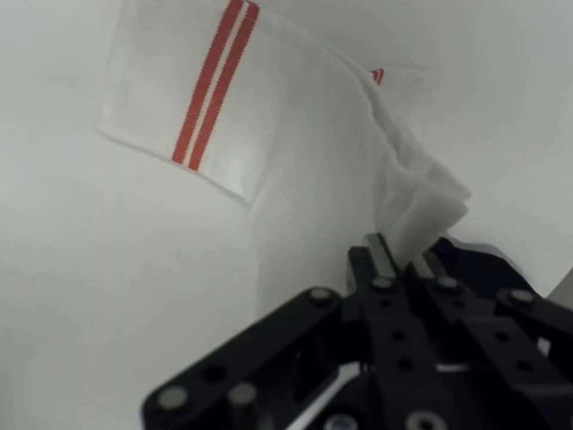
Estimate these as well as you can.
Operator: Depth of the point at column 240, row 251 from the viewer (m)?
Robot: 0.453
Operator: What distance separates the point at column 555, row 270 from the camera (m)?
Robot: 0.515
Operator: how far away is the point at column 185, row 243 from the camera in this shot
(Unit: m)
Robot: 0.439
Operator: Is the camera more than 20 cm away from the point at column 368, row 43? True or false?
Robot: True.
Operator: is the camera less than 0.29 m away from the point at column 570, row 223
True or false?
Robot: False.
